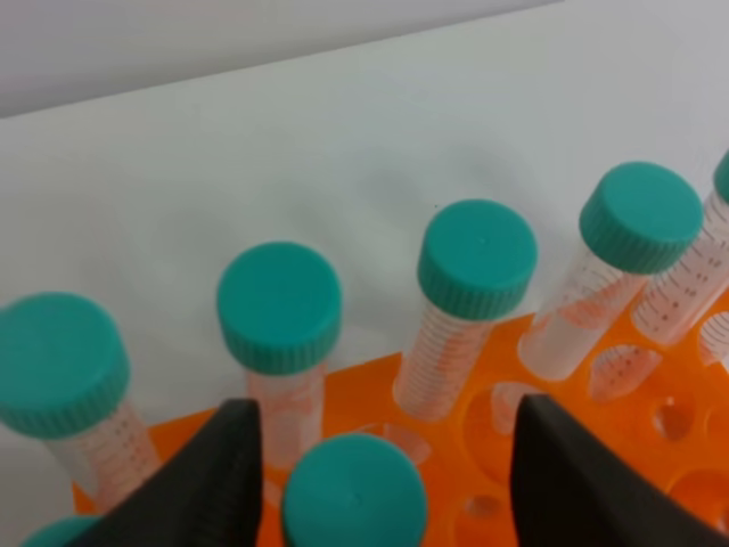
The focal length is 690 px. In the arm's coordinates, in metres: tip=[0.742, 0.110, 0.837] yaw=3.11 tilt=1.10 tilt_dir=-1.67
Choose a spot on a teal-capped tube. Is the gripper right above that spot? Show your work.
Teal-capped tube: at (354, 496)
Going straight down, the gripper lands: below the image
Error right in the image ≈ -0.008 m
Error up in the image ≈ -0.018 m (as if seen from straight overhead; perspective puts the point's pixel above the landing spot)
Image right, in the arm's axes = (cos(yaw), sin(yaw)) = (cos(3.11), sin(3.11)) = (-1.000, 0.032)
Image up, in the arm's axes = (-sin(yaw), cos(yaw)) = (-0.032, -1.000)
Move = error right * image right + error up * image up = -0.008 * (-1.000, 0.032) + (-0.018) * (-0.032, -1.000) = (0.009, 0.018) m
New position = tip + move = (0.742, 0.110) + (0.009, 0.018) = (0.751, 0.128) m
Distance to move = sqrt(0.009^2 + 0.018^2) = 0.02012 m
Lined up (within 0.02 m)? 0.02012 >= 0.02, so no
